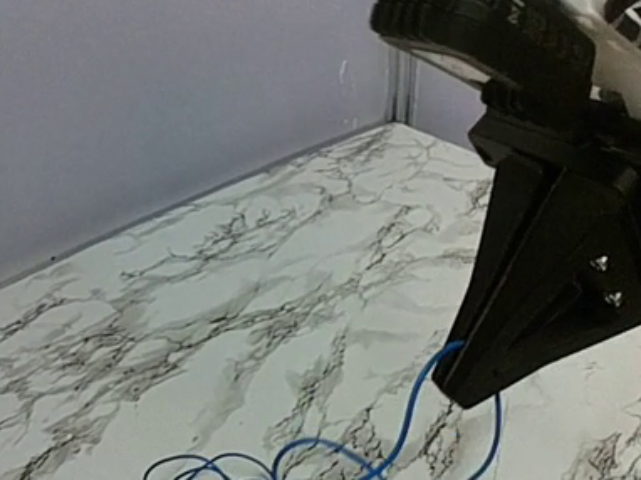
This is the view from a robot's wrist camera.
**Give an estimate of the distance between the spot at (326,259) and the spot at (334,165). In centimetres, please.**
Around 19.7cm.

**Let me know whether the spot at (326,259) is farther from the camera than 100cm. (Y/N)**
N.

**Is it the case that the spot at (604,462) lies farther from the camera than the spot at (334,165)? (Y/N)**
N.

